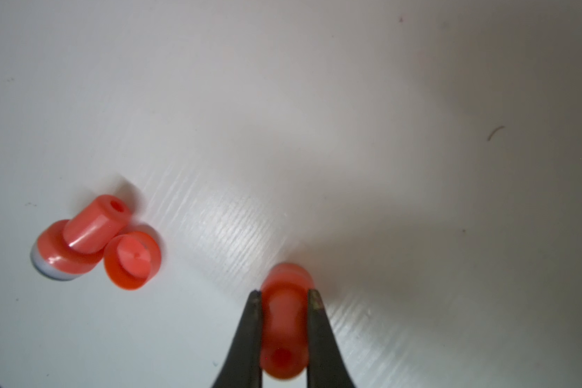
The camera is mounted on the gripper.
The red stamp at (82, 238) less wide than 1.4 in?
(1) No
(2) Yes
2
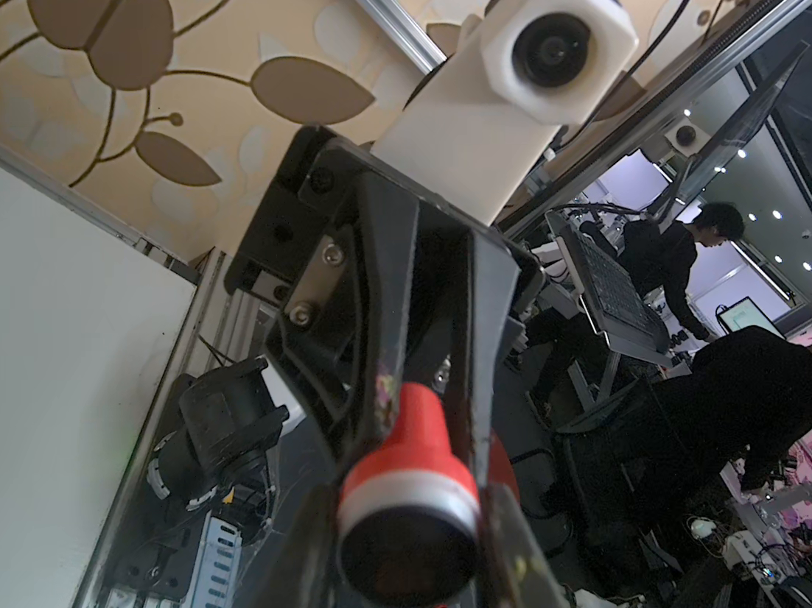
The stamp at (413, 440) less wide than 2 in?
(1) No
(2) Yes
2
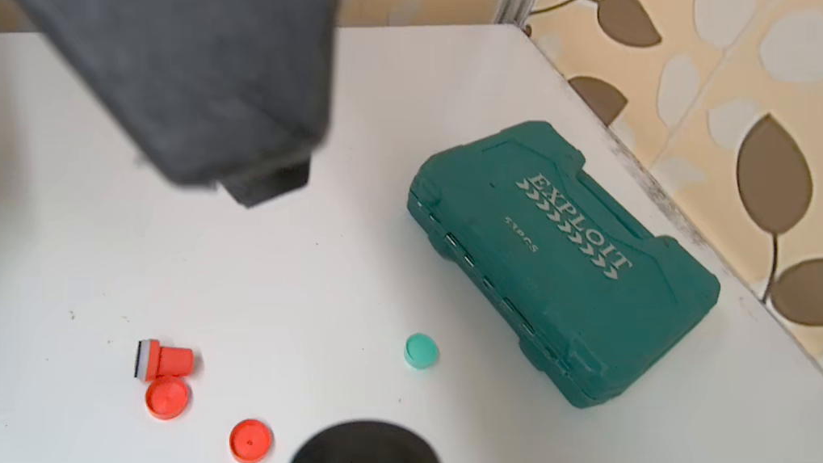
The green tool case at (565, 265) less wide than 5 in?
(1) Yes
(2) No
2
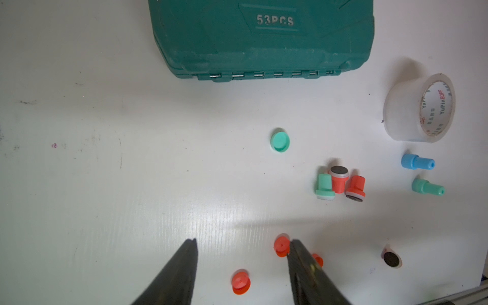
The loose green cap at (280, 141) less wide than 0.72 in?
(1) Yes
(2) No
2
